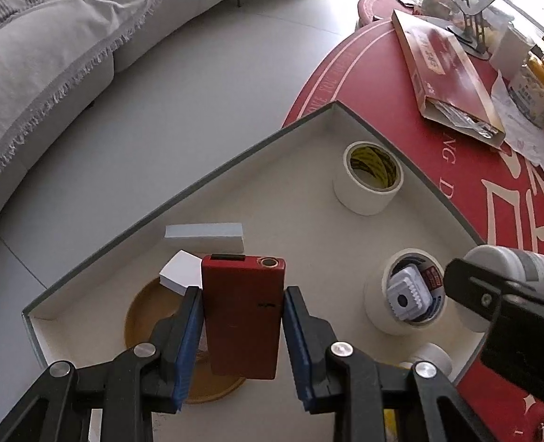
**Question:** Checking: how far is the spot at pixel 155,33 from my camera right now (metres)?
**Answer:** Looks like 0.724 m.

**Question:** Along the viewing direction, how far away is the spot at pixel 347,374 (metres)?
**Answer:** It's 0.066 m away.

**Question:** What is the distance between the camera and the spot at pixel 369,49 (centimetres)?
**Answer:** The spot at pixel 369,49 sits about 32.2 cm away.

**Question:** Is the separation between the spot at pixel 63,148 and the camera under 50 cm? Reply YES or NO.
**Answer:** NO

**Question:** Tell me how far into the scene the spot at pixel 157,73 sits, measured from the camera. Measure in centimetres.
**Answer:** 90.3 cm from the camera.

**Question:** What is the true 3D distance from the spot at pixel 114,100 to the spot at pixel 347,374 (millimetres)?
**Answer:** Roughly 1053 mm in a straight line.

